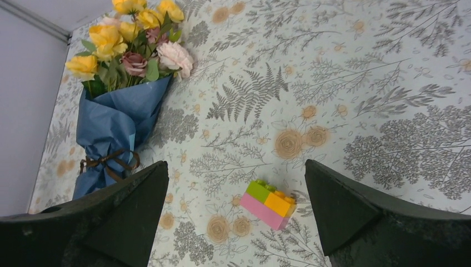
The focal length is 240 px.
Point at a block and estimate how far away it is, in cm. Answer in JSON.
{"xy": [281, 203], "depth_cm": 30.8}
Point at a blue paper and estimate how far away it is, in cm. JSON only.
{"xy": [116, 119], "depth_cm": 42.4}
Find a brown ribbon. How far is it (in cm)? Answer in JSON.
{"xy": [92, 163], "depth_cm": 46.7}
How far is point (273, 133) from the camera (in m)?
0.37
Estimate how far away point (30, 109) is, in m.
0.76
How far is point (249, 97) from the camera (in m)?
0.41
